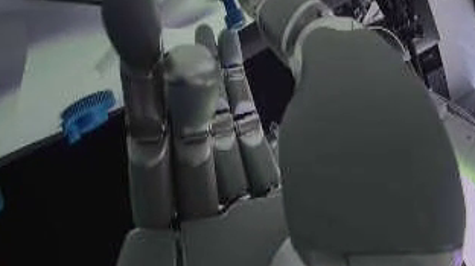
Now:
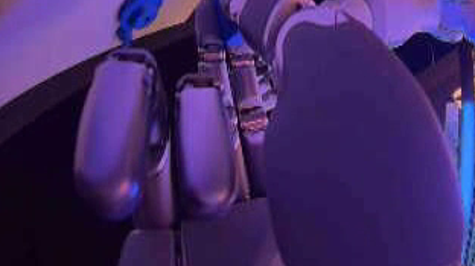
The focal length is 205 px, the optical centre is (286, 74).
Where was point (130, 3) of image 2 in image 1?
[76, 110]
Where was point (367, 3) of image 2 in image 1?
hidden
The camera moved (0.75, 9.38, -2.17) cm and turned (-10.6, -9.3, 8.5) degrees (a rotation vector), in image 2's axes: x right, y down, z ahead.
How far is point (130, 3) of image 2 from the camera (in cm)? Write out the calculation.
Same point in image 1: (76, 110)
Lens distortion: too large to triangulate
Depth by eye: about 19.4 cm
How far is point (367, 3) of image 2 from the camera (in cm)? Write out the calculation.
Same point in image 1: hidden, so can't triangulate
Depth by eye: about 35.8 cm
